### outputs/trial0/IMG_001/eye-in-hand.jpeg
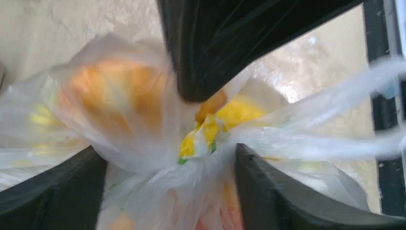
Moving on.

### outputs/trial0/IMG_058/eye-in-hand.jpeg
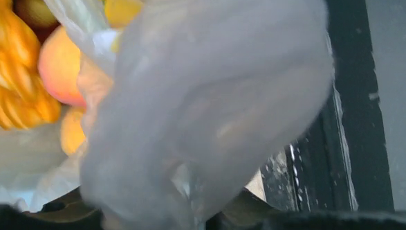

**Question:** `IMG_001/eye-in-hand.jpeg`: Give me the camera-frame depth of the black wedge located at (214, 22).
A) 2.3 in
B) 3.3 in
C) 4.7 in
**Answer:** B)

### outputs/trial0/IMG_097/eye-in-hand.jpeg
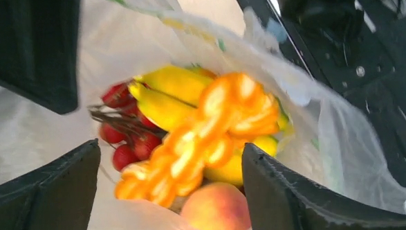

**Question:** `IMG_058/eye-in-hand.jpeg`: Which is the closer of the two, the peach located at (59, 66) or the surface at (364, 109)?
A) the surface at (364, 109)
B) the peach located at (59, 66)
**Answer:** B)

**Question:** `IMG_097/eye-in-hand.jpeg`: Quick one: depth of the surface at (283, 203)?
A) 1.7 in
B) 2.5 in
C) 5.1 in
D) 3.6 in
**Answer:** D)

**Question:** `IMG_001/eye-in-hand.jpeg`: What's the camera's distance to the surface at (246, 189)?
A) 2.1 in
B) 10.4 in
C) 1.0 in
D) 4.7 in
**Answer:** D)

